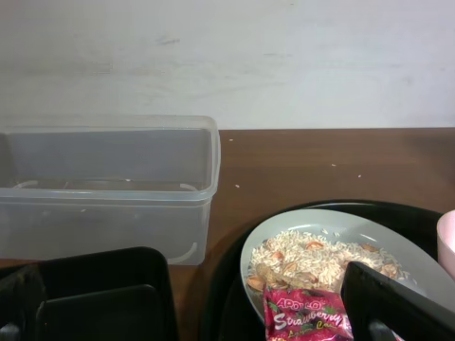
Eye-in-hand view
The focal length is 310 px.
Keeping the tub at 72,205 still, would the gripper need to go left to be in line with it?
Yes
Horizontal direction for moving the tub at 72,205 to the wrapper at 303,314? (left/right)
Right
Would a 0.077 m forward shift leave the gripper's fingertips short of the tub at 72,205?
Yes
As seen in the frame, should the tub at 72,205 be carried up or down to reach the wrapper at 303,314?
Down
